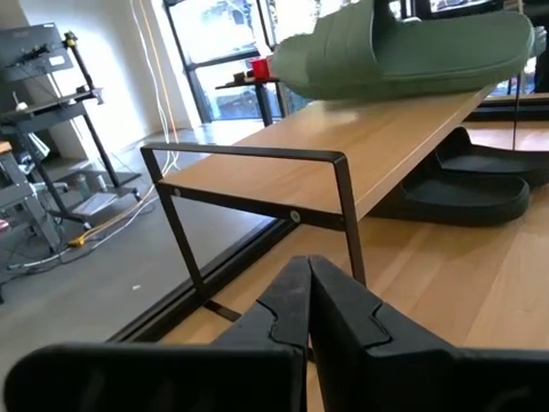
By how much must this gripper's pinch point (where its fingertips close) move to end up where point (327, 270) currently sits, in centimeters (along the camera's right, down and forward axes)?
(0.3, -0.4, -1.7)

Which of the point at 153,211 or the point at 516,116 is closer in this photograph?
the point at 516,116

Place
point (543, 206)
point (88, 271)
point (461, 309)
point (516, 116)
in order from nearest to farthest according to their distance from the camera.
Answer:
point (461, 309)
point (543, 206)
point (516, 116)
point (88, 271)

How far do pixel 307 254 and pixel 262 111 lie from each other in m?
3.005

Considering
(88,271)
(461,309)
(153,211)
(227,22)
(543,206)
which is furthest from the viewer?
(227,22)

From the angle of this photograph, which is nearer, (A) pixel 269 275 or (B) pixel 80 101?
(A) pixel 269 275

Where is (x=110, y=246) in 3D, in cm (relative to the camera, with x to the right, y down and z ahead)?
(-118.2, 29.3, 265.4)

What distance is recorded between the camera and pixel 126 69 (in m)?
4.103

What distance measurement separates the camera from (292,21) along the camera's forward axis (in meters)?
3.385

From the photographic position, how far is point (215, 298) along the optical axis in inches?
15.97

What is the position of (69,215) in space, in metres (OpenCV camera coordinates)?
(-1.729, 0.082, 3.097)

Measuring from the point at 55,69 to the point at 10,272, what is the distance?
152.4cm

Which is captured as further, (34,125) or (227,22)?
(227,22)

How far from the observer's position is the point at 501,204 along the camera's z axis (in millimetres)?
393

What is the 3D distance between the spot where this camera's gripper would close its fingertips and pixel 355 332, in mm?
47

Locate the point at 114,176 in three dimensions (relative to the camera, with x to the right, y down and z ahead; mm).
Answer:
(-1485, -271, 3436)

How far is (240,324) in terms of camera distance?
0.065 m

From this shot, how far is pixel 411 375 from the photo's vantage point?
43 mm

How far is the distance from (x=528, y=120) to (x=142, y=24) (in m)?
4.341

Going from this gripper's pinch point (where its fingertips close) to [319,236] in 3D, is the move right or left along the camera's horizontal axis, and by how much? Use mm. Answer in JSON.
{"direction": "right", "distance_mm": 47}

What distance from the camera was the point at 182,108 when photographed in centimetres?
440.3

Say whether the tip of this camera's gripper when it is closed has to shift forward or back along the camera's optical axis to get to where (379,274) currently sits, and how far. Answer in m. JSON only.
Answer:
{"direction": "forward", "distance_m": 0.266}

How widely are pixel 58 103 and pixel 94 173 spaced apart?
0.964 meters

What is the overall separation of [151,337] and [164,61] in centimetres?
444.4

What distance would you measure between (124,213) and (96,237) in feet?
1.204

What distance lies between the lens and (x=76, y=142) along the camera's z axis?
14.653 feet

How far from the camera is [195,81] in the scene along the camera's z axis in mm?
4292
